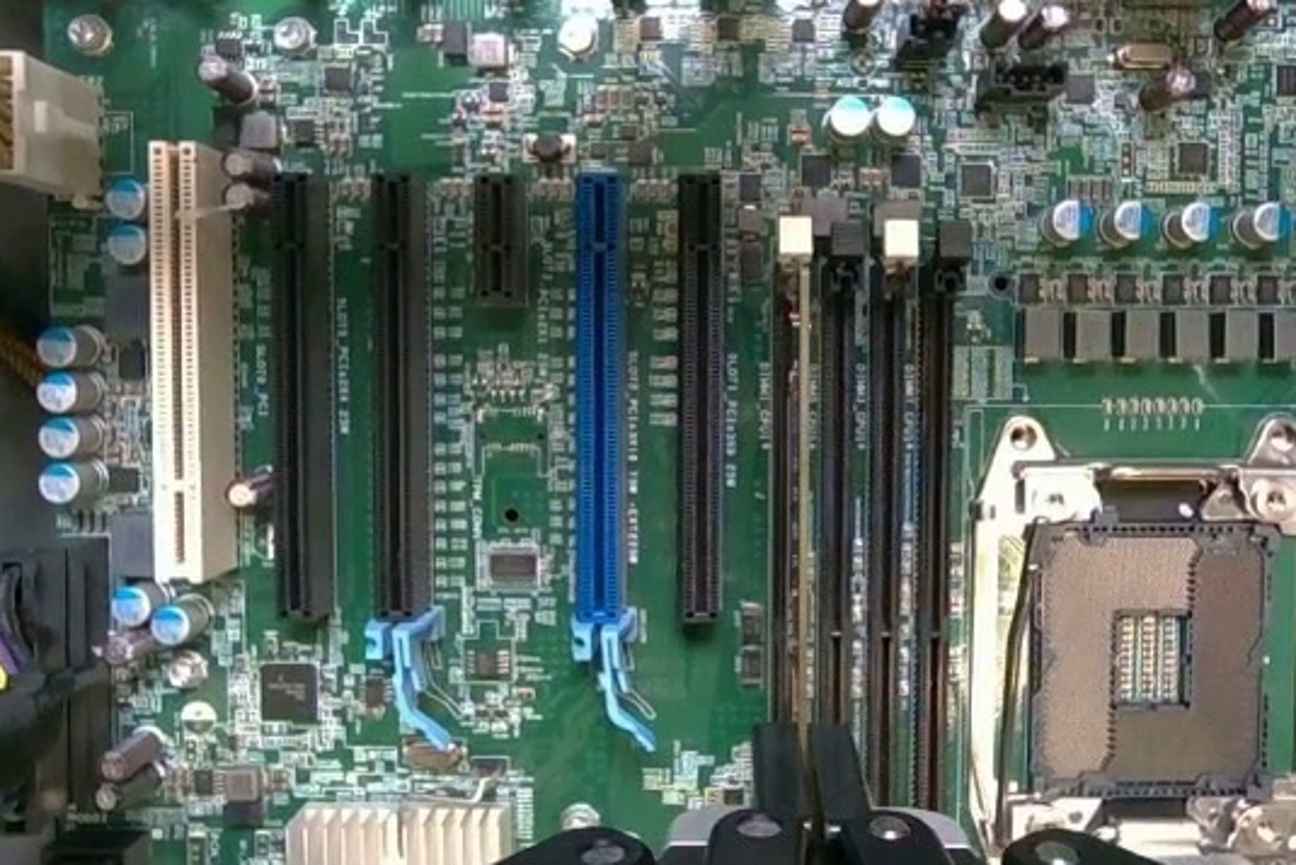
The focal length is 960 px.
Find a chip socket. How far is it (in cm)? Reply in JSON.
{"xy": [1151, 611], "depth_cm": 20.2}
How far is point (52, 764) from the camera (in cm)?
18.3
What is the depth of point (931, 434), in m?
0.200
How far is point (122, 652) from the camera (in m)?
0.192
